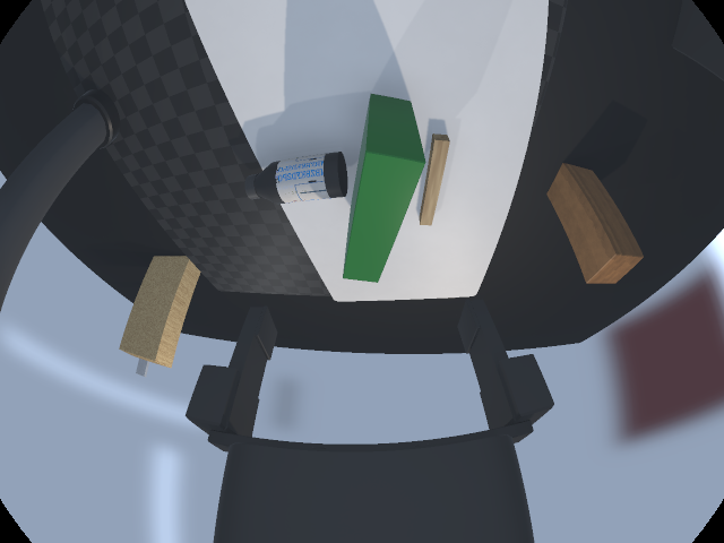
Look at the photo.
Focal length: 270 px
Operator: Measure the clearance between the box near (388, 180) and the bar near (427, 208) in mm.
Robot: 32
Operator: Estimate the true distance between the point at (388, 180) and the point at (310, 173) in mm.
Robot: 113
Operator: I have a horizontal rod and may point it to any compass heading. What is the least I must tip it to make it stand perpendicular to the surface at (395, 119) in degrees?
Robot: 0
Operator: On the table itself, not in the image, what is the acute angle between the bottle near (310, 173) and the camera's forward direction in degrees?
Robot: 80
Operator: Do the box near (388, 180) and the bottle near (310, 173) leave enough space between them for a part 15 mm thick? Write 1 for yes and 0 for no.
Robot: 0
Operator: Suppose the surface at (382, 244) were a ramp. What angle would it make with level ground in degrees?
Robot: 0
